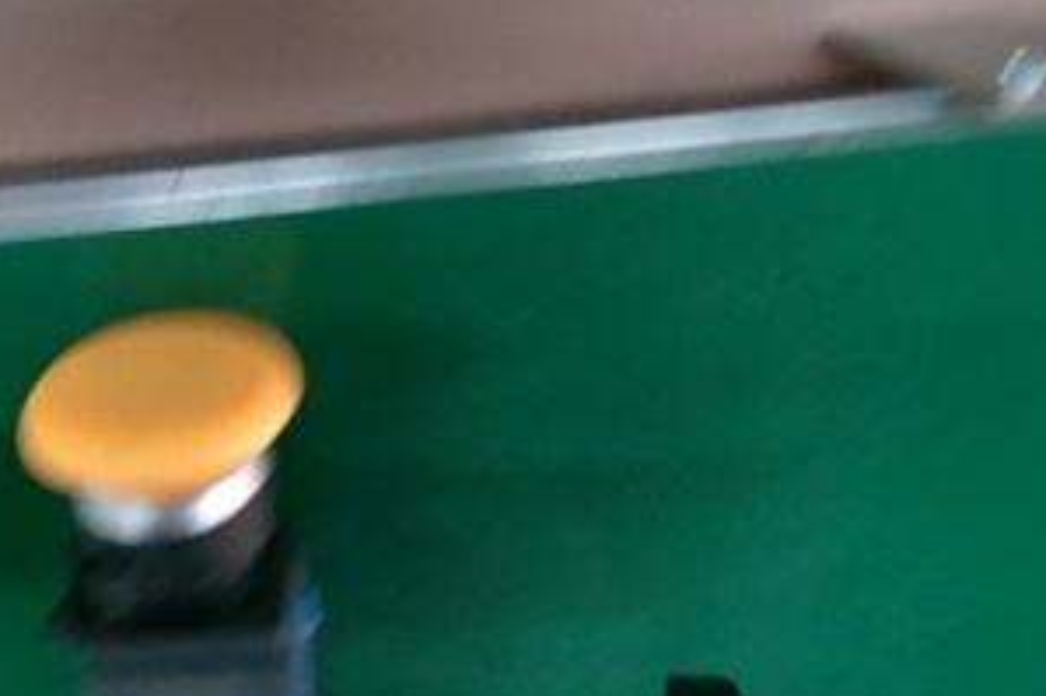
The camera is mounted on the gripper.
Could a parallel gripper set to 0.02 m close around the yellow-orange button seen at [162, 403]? no
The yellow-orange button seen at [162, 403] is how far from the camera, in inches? 7.7
